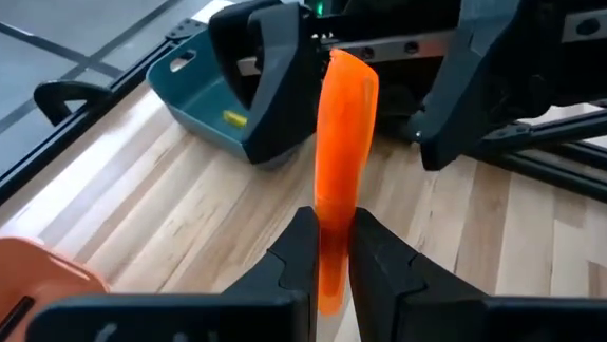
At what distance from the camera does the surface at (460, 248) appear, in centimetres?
Somewhere near 38.0 cm.

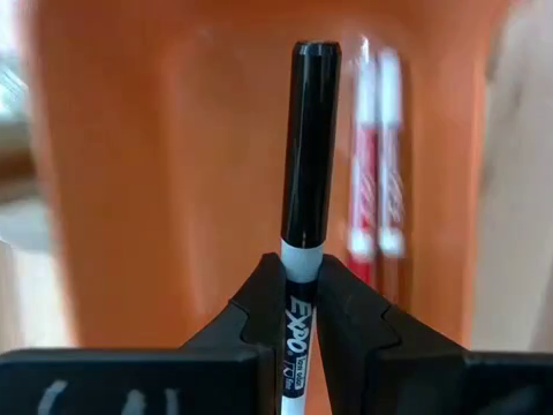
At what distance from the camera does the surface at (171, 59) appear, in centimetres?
Somewhere near 17.5 cm.

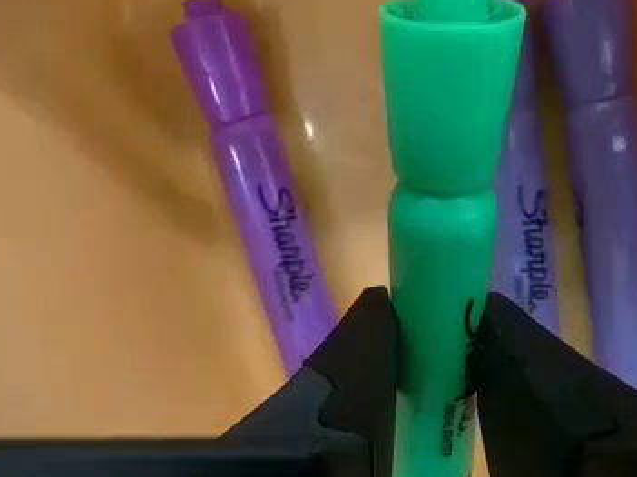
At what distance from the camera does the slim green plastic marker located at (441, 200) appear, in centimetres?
Somewhere near 7.9 cm.

